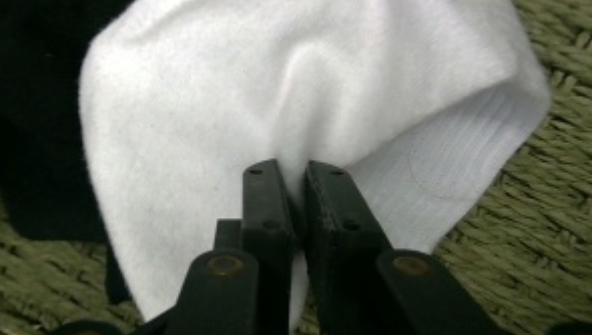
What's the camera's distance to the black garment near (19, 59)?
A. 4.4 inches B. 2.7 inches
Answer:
A
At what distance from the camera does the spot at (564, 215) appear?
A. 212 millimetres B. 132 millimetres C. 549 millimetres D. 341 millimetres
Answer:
B
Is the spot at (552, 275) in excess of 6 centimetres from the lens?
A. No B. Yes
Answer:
B
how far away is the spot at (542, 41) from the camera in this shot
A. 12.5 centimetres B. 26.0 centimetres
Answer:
A
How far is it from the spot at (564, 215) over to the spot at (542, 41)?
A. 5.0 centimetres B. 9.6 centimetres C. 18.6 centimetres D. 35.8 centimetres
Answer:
A
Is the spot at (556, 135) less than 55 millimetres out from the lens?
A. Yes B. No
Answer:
B
